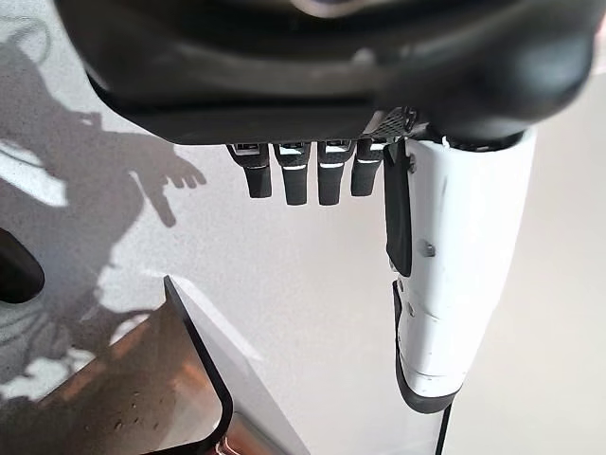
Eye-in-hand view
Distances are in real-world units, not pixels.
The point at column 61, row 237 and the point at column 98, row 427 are 31.7 cm apart.
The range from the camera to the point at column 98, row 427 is 49.8 cm.
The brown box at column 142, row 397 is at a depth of 53.8 cm.
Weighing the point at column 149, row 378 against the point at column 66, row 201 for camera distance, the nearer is the point at column 66, row 201.
